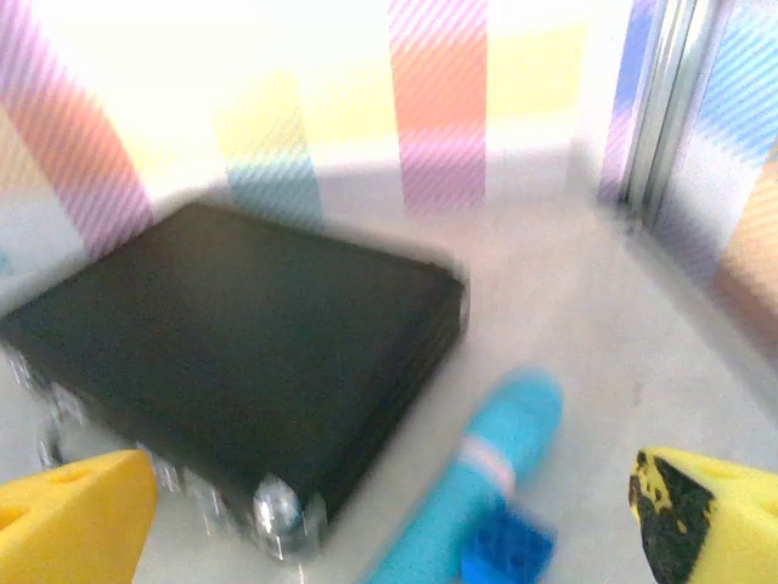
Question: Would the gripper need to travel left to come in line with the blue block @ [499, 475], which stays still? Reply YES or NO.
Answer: NO

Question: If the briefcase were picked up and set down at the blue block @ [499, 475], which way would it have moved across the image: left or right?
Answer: right

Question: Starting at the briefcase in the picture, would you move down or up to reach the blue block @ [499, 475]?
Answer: down

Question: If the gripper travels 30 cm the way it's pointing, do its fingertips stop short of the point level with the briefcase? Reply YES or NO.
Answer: NO

